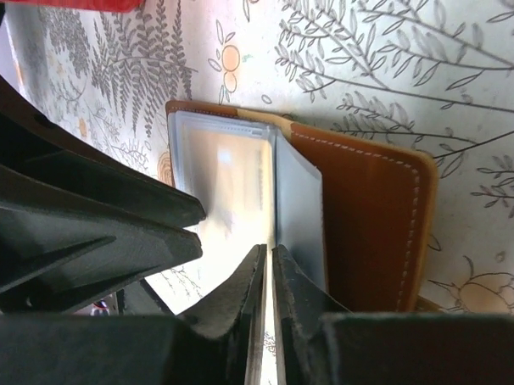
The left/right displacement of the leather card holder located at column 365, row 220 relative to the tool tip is 3.2 centimetres to the right.
